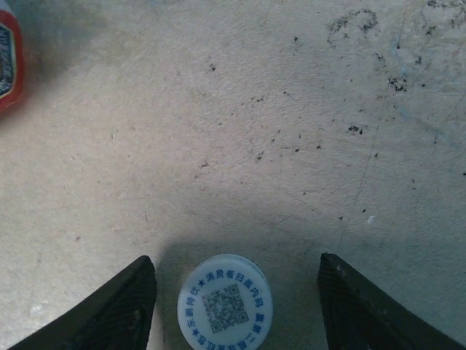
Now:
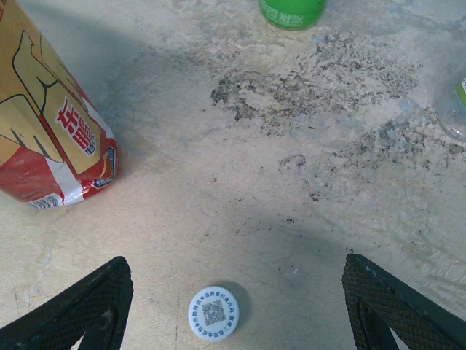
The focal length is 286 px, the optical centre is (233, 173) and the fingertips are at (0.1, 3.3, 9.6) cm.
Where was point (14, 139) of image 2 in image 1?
out of view
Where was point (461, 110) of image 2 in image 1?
out of view
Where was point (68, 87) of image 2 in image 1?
out of view
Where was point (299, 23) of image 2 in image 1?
out of view
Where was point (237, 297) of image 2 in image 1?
[268, 273]
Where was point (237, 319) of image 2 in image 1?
[271, 316]
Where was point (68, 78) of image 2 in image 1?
out of view
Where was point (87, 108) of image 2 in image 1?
out of view
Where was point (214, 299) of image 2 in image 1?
[224, 284]
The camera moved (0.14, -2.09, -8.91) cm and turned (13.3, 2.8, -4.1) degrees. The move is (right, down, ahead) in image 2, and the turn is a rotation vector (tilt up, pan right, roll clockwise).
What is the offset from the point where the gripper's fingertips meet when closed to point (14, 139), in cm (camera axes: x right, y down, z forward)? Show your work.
Same point in image 1: out of view, so can't triangulate
Depth ≈ 13.7 cm
Right of the camera = (x - centre x) · depth / focal length = (14 - 233) · 13.7 / 286 = -10.5 cm
Down from the camera = (y - centre y) · depth / focal length = (139 - 173) · 13.7 / 286 = -1.6 cm
Offset = (right, down, depth) - fingertips = (-10.5, -1.6, 13.7) - (0.1, 3.3, 9.6) = (-10.6, -4.9, 4.1) cm
Would the fingertips close on that exact spot? no
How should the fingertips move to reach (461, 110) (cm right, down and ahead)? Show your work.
Same point in image 1: out of view, so can't triangulate
Depth ≈ 21.8 cm
Right of the camera ≈ 17.7 cm
Down from the camera ≈ -4.9 cm
Offset = (right, down, depth) - fingertips = (17.7, -4.9, 21.8) - (0.1, 3.3, 9.6) = (17.6, -8.2, 12.2) cm
Would the fingertips close on that exact spot? no
